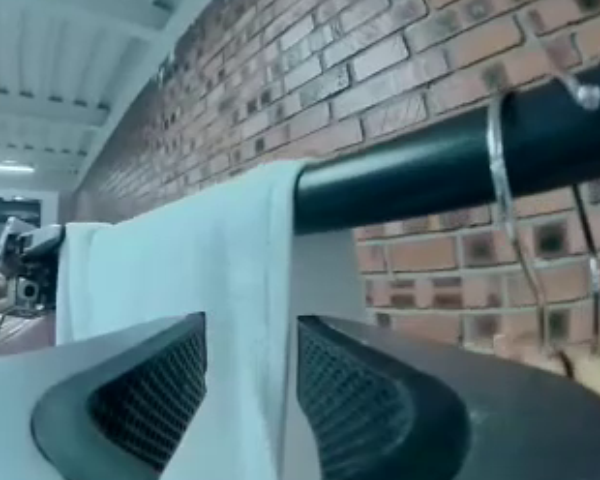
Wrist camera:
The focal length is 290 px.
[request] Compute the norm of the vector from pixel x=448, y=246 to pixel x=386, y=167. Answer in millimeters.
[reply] Around 430 millimeters, point to point.
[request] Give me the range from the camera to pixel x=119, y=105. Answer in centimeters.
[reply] Estimated at 175.7 centimeters.
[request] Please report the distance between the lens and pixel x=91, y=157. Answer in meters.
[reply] Maybe 2.573 meters.
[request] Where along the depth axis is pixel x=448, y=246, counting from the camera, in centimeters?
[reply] About 45.4 centimeters from the camera.
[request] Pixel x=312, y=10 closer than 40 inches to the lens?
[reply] Yes.
